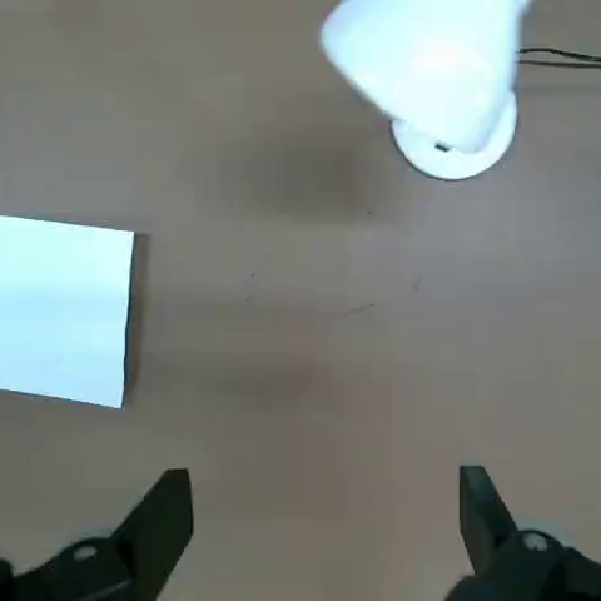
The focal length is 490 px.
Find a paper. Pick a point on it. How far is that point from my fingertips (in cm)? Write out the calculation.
Where the fingertips would meet: pixel (329, 472), depth ≈ 15.6 cm
Paper: pixel (41, 287), depth ≈ 57.0 cm
Forward = object depth - fingertip depth = 57.0 - 15.6 = 41.4 cm
Right of the fingertips ≈ -36.4 cm
Down from the fingertips ≈ -7.3 cm
Straight-line distance = sqrt(forward^2 + right^2 + down^2) = sqrt(41.4^2 + (-36.4)^2 + (-7.3)^2) = 55.6 cm
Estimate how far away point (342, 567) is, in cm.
59.0
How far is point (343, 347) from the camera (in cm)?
57.2
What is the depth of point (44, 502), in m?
0.592
